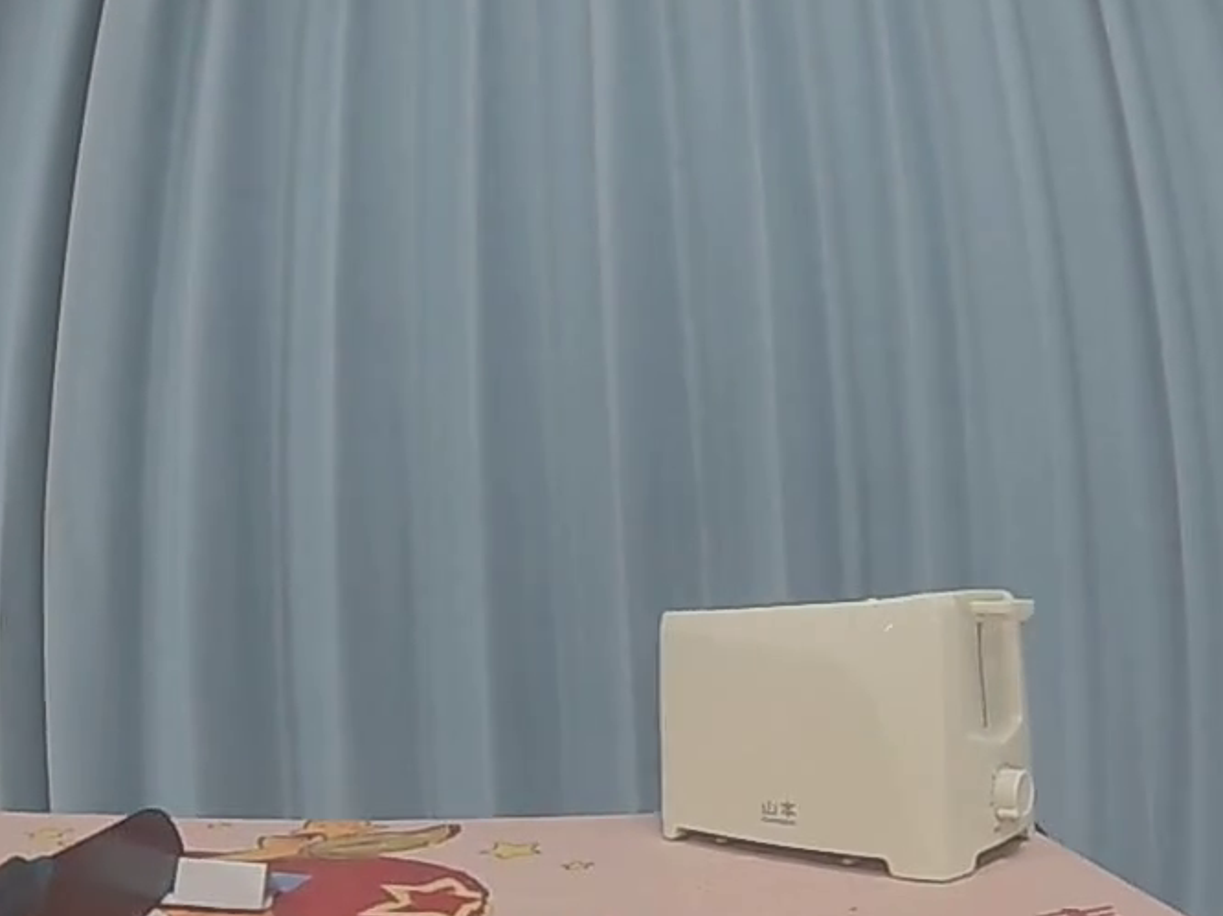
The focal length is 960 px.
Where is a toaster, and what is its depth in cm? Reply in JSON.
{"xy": [814, 726], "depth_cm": 56.0}
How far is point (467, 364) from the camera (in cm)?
125.8
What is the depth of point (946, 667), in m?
0.512
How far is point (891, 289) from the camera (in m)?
1.251
